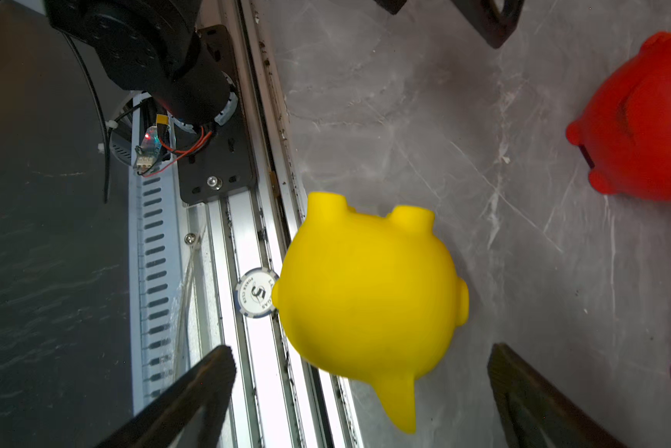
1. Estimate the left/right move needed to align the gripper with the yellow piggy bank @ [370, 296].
Should be 0.4 centimetres right.
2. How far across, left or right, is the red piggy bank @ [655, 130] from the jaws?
It comes to 20.1 centimetres right.
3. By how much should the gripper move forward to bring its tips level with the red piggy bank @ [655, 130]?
That'd be 12.1 centimetres.
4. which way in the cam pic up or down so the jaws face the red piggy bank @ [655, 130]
Nudge it up.
